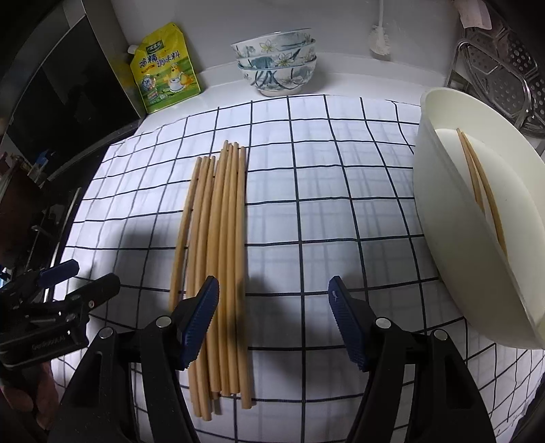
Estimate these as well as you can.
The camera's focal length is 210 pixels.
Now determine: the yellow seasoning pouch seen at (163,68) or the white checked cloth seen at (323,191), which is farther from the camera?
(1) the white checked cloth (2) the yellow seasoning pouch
2
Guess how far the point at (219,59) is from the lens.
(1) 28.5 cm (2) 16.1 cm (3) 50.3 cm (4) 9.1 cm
1
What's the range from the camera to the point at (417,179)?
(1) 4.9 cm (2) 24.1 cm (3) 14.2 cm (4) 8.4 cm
3
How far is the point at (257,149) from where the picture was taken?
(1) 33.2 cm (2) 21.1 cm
2
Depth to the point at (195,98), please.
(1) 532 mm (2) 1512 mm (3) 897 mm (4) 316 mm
4
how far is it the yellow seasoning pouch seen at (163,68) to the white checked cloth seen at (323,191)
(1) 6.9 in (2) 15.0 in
2
